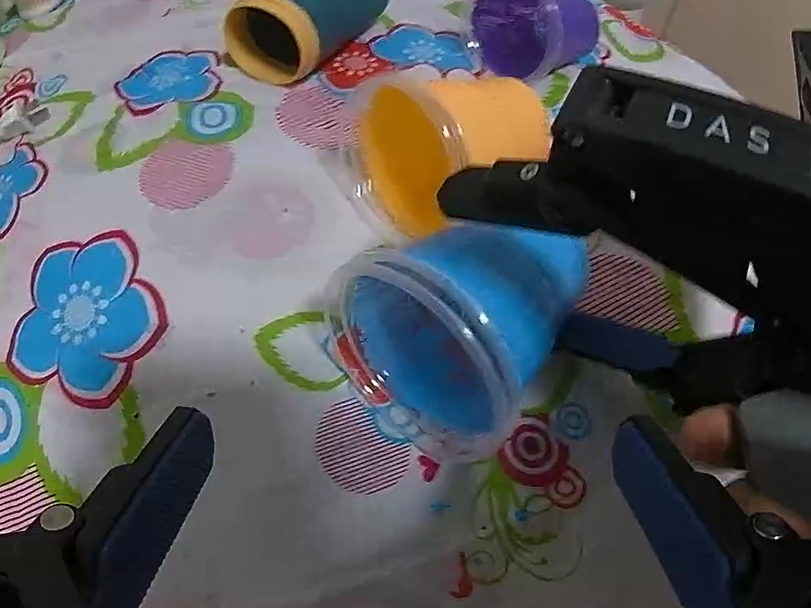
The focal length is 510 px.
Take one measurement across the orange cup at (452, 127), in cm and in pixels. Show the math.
True span: about 9.0 cm
Endpoints: (367, 186), (521, 81)
Span in pixels = sqrt((521 - 367)^2 + (186 - 81)^2) = 186 px
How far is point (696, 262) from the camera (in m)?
0.108
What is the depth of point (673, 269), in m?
0.117
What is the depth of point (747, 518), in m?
0.067
